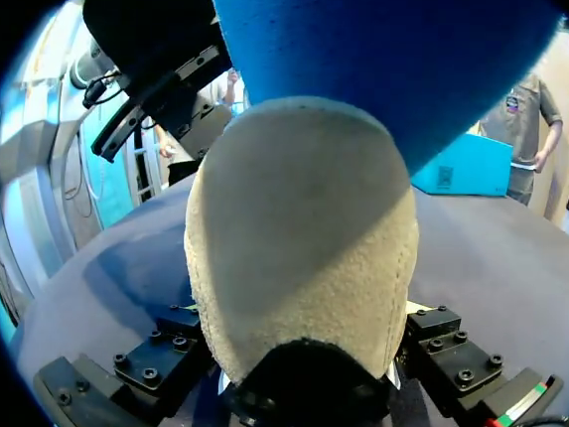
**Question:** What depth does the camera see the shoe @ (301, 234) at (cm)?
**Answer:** 4.8

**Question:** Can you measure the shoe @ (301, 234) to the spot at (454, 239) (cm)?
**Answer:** 24.4

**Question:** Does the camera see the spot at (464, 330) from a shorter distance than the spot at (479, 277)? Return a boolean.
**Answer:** true

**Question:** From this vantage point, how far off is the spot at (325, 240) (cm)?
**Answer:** 4.8

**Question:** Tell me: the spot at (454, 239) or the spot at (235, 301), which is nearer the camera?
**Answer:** spot at (235, 301)

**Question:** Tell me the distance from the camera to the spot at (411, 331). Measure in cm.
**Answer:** 6.1

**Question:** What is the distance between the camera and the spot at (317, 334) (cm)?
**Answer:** 4.5

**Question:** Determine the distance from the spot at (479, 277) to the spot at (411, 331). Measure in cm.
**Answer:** 14.6

